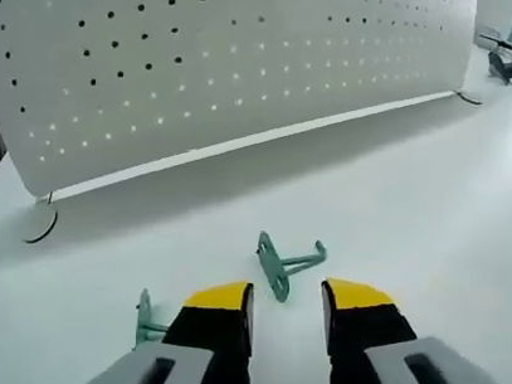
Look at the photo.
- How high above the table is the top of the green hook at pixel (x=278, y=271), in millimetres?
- approximately 18mm
